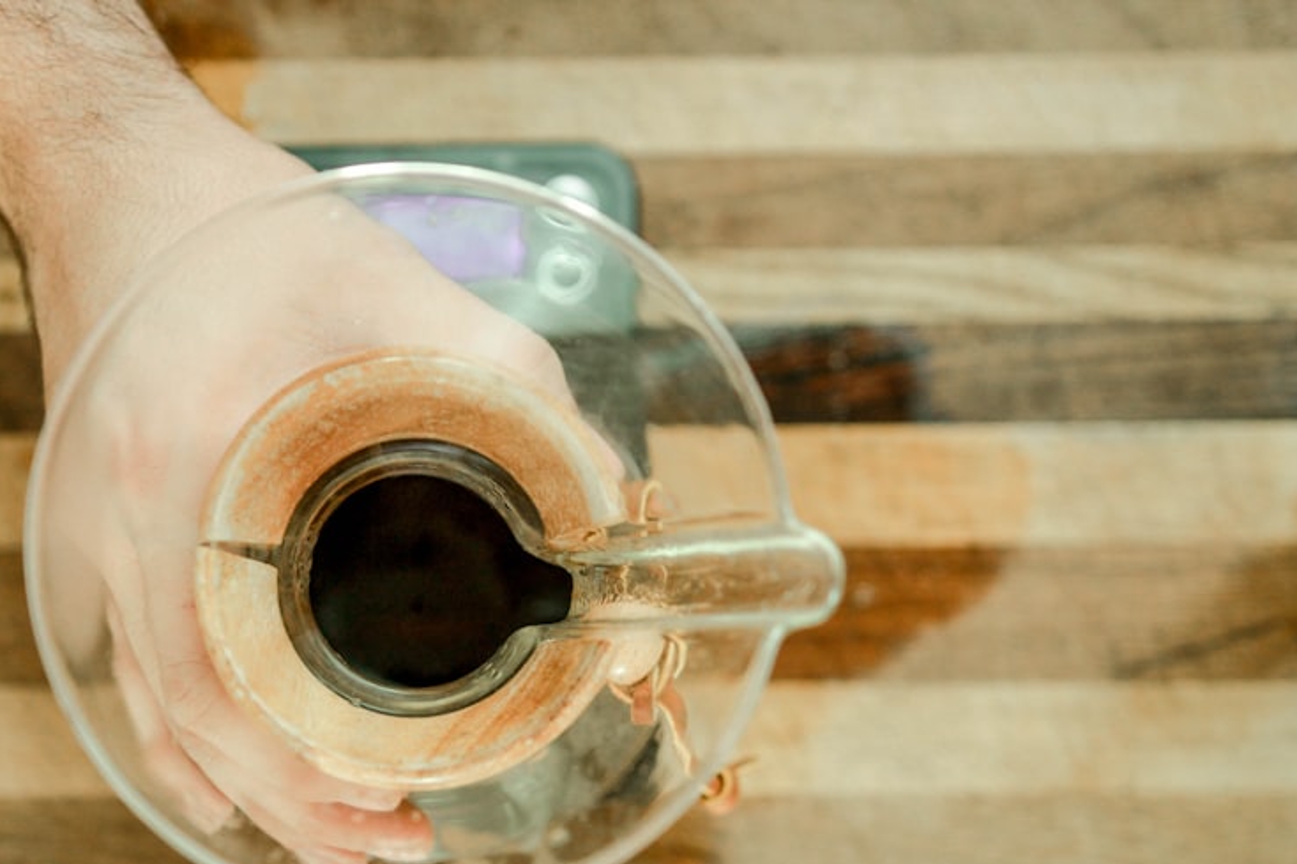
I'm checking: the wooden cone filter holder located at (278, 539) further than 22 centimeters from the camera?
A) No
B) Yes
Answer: B)
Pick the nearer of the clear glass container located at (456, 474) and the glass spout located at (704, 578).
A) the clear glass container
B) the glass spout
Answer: B)
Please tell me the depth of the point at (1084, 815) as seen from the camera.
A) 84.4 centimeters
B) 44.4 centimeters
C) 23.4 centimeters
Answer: B)
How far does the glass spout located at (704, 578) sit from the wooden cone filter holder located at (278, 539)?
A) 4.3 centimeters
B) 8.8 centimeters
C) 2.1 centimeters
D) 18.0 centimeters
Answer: B)
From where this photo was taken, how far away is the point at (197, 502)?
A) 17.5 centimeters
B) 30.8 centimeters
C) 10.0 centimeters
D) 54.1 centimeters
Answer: B)
